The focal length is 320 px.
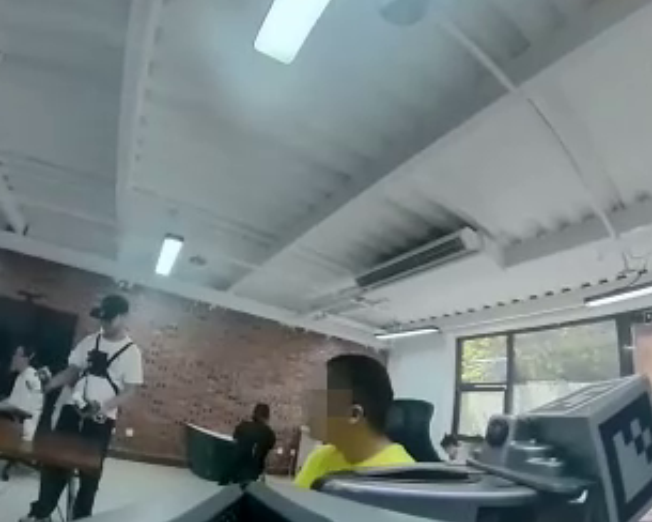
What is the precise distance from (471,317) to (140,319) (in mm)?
5056

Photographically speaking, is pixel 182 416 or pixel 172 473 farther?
pixel 182 416

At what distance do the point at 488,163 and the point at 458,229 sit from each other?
0.905m

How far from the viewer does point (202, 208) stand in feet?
10.289

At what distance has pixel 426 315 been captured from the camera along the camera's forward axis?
5636 millimetres

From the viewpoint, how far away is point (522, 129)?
6.803ft

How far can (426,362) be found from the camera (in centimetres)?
564.6

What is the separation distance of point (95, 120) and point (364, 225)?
8.297 ft

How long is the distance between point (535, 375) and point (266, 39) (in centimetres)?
553.6

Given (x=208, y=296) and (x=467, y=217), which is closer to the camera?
(x=467, y=217)

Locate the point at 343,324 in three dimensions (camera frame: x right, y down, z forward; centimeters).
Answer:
(33.0, 113.4, 592.0)

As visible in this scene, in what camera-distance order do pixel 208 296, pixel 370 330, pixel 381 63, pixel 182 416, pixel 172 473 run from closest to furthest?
pixel 381 63
pixel 172 473
pixel 182 416
pixel 208 296
pixel 370 330

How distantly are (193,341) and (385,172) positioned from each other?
137.20 inches

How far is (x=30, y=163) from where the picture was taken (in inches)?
92.62

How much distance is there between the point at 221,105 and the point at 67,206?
248.6cm

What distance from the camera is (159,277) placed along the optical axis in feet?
14.200

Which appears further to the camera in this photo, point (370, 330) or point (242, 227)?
point (370, 330)

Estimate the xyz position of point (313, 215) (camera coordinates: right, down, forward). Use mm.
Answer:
(-111, -423, 3048)

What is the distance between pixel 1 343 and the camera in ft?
7.494

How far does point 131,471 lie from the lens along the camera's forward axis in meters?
2.773

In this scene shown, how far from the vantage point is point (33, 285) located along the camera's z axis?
3.226m

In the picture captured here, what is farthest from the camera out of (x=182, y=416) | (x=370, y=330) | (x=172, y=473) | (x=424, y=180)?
(x=370, y=330)

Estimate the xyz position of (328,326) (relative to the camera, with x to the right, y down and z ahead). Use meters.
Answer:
(0.057, 1.147, 5.751)
